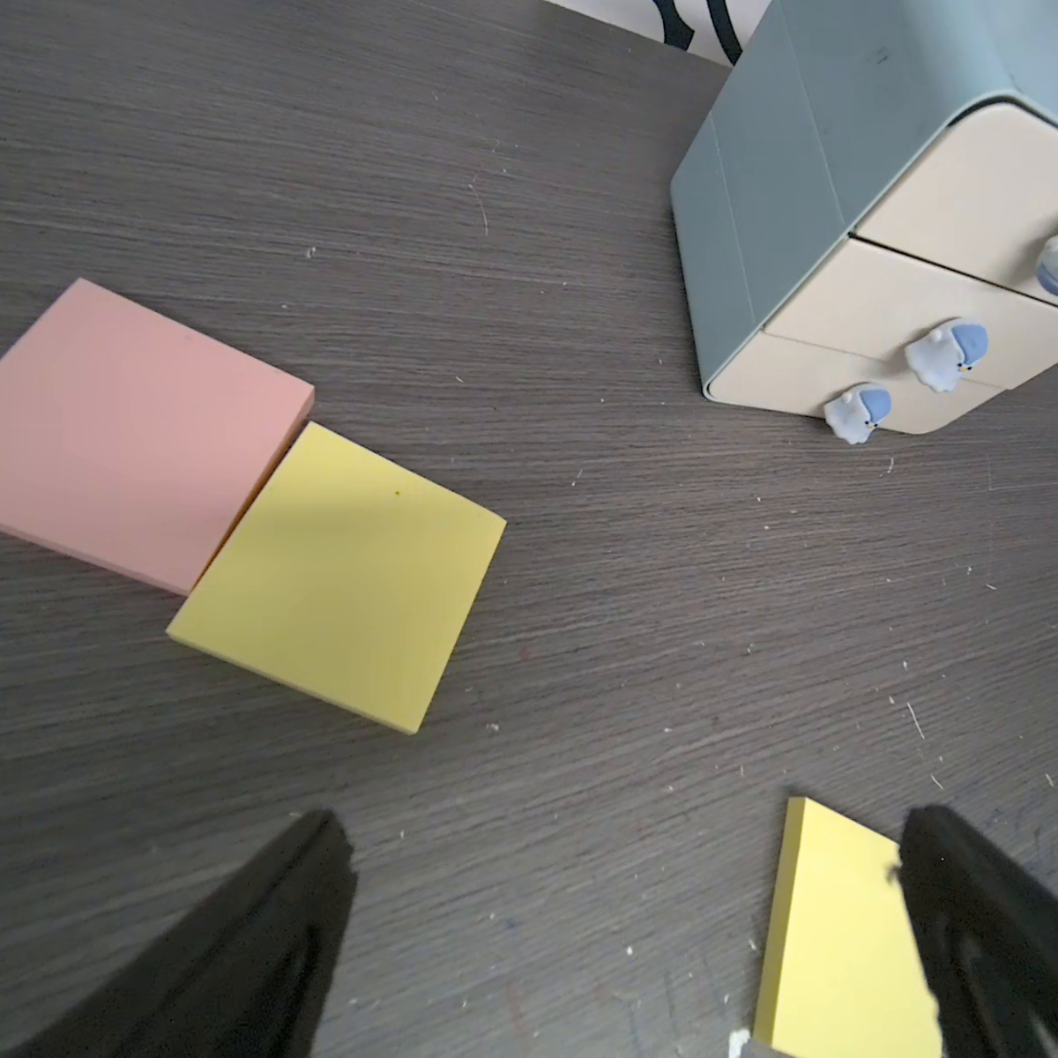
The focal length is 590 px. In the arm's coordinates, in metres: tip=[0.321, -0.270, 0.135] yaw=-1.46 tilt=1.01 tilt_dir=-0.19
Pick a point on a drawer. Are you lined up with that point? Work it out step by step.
Drawer: at (1002, 178)
Where the gripper would land, going straight down: (457, 838)
Error right in the image ~ 0.131 m
Error up in the image ~ 0.188 m
Image right, in the arm's axes = (cos(yaw), sin(yaw)) = (cos(-1.46), sin(-1.46)) = (0.111, -0.994)
Image up, in the arm's axes = (-sin(yaw), cos(yaw)) = (0.994, 0.111)
Move = error right * image right + error up * image up = 0.131 * (0.111, -0.994) + 0.188 * (0.994, 0.111) = (0.201, -0.109) m
Target = tip + move = (0.321, -0.270) + (0.201, -0.109) = (0.522, -0.379) m
Length of the move = sqrt(0.201**2 + (-0.109)**2) = 0.229 m
Lined up (within 0.02 m)? 0.229 >= 0.02, so no
